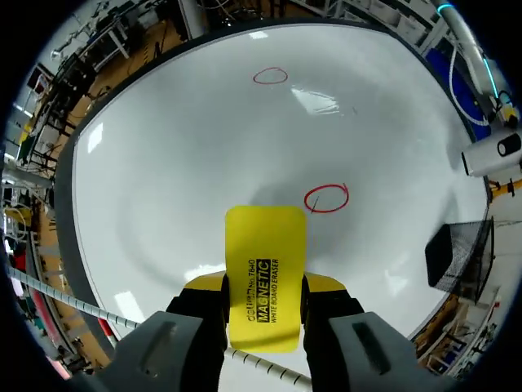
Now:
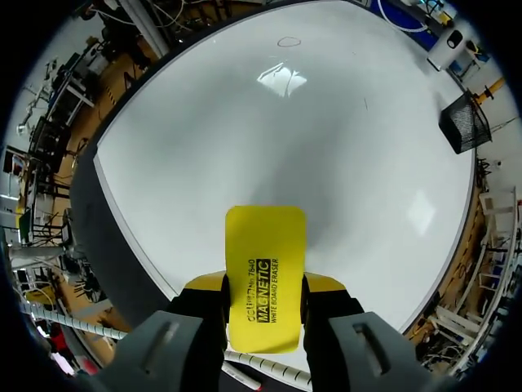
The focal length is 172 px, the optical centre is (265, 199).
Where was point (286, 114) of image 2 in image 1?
[195, 194]
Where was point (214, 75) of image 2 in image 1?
[165, 109]
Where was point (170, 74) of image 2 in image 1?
[142, 89]
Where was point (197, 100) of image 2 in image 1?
[140, 138]
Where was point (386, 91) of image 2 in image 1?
[368, 186]
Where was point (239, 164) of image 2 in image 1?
[141, 229]
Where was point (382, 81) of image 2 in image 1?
[372, 168]
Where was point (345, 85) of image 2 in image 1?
[300, 167]
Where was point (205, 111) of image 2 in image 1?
[139, 157]
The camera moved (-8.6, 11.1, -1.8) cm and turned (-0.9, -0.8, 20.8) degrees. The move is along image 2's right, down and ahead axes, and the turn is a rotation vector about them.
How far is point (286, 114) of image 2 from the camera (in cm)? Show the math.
Same point in image 1: (195, 194)
Lens distortion: too large to triangulate
Depth by eye: about 17.4 cm
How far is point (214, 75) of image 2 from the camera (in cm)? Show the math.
Same point in image 1: (165, 109)
Lens distortion: too large to triangulate
Depth by eye: about 18.9 cm
